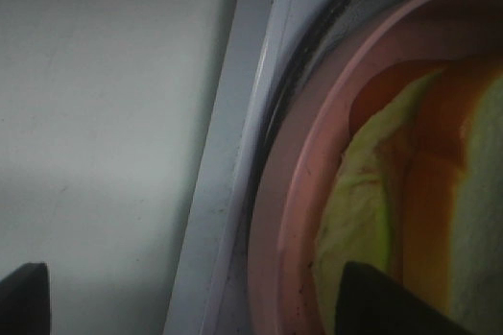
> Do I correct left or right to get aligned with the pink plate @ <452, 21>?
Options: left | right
right
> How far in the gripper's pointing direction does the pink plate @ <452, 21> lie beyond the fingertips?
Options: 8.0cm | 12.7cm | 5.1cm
12.7cm
